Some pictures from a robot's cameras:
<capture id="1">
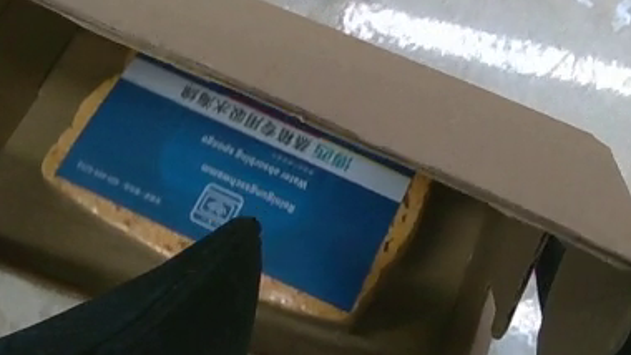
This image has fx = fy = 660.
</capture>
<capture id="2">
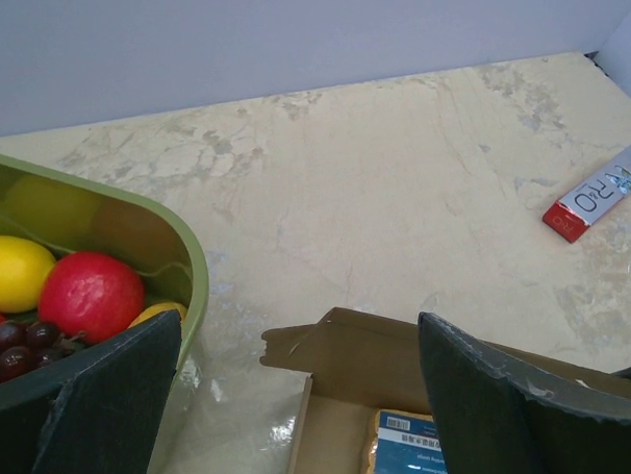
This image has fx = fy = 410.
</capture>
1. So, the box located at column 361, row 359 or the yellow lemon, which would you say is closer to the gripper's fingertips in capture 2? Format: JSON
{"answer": "box"}
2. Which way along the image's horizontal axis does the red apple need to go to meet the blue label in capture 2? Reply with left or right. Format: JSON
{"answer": "right"}
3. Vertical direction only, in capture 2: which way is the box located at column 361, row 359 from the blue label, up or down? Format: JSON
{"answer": "up"}
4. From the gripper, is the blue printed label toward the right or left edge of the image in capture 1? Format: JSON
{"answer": "left"}
